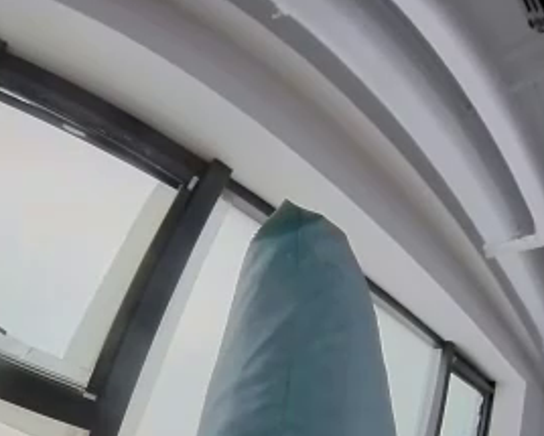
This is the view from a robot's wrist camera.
What's the z-distance of the surface at [37, 242] from the camera? Roughly is fine. -> 80cm
Work out how far the surface at [534, 268] is from the surface at [179, 321]. Roughly is fine. -> 169cm
How much distance separates the camera from the surface at [193, 244]? Roughly is fine. -> 97cm
